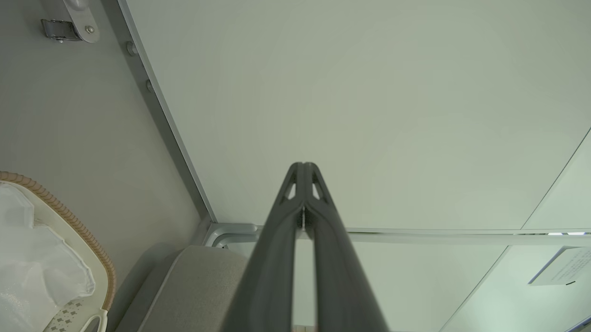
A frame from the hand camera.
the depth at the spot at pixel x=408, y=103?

55.5 cm

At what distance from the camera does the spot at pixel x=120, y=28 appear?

55.5 cm

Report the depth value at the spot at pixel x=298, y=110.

60.4 cm

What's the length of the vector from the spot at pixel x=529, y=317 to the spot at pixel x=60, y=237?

196.2 cm

